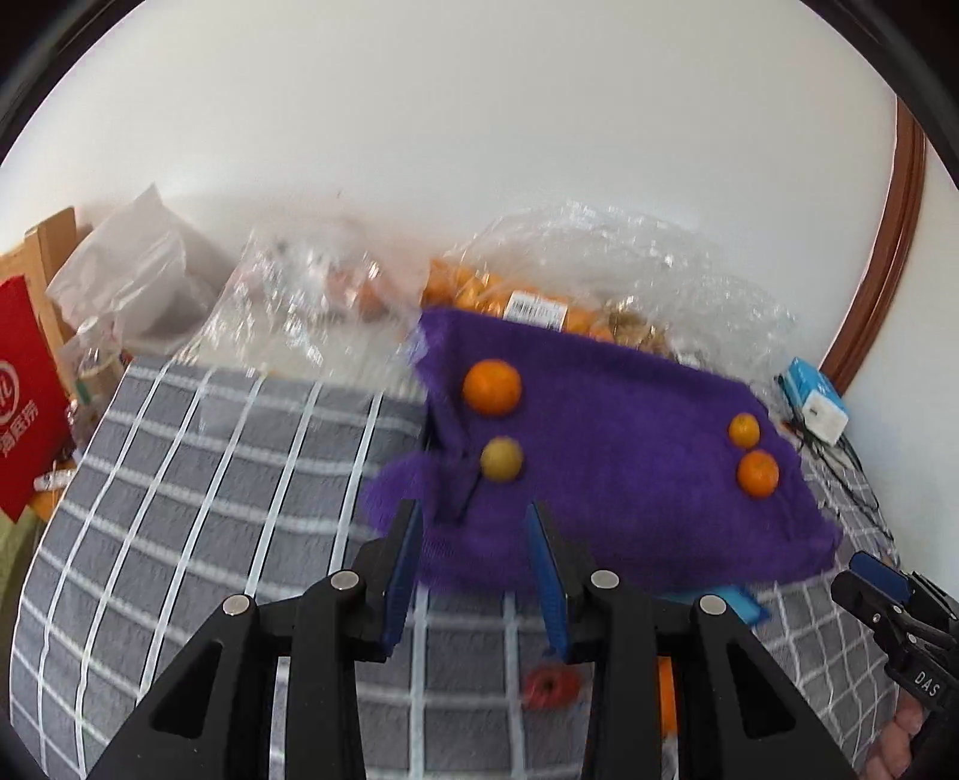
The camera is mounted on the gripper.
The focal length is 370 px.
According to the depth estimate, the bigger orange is 9.1 inches from the camera.
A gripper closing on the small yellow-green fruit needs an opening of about 1.0 inches.
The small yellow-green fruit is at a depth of 8.0 inches.
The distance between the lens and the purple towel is 9.2 inches.
